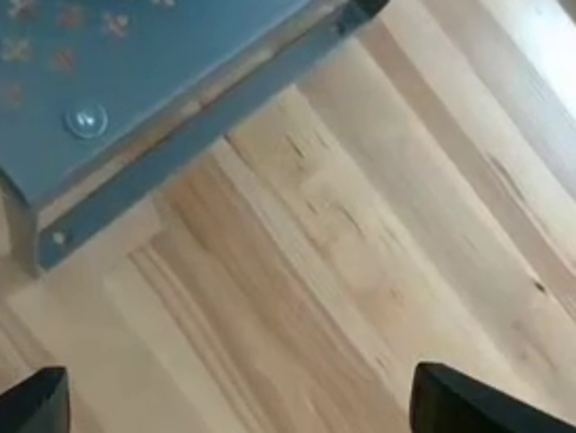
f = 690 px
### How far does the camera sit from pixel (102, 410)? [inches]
10.9 in

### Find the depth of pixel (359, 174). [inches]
13.5 in

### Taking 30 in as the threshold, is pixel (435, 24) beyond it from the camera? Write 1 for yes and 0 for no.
0

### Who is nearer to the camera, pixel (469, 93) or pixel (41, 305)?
pixel (41, 305)

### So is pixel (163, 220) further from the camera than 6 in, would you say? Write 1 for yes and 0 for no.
1

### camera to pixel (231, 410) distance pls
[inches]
11.7 in

